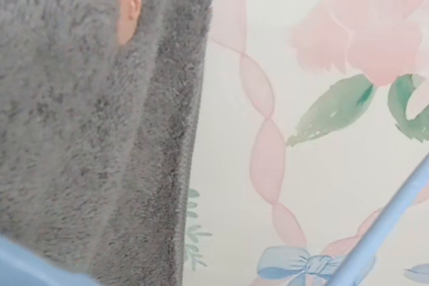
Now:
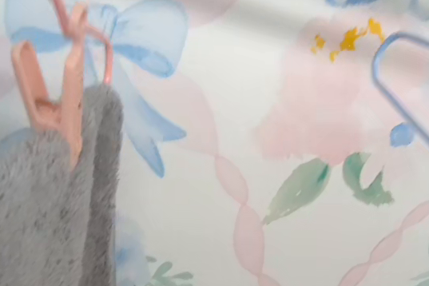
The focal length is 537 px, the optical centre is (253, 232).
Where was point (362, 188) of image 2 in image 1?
[407, 119]
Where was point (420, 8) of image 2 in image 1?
out of view
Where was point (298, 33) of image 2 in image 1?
out of view
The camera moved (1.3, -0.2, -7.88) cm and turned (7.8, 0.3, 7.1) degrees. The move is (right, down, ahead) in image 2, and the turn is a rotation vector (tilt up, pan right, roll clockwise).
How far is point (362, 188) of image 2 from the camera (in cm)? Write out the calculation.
Same point in image 1: (407, 119)
Lens distortion: small, but non-square pixels can throw off triangulation
Depth by eye ≈ 60.2 cm
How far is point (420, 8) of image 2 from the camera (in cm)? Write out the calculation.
Same point in image 1: out of view, so can't triangulate
Depth by eye ≈ 50.9 cm
